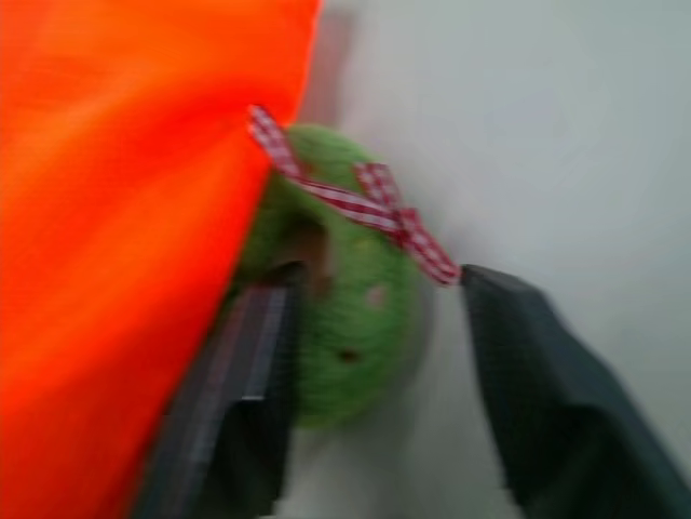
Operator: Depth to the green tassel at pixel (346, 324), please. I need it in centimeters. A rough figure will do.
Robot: Roughly 10 centimeters.
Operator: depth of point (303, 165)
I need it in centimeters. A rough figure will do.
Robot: Roughly 10 centimeters.
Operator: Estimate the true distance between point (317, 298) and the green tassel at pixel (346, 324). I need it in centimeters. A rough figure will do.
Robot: Roughly 1 centimeter.
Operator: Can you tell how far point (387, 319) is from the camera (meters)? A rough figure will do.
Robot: Roughly 0.10 meters.
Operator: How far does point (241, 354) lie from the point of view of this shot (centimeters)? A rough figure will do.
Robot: Roughly 7 centimeters.
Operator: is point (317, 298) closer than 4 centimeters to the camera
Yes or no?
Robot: No.
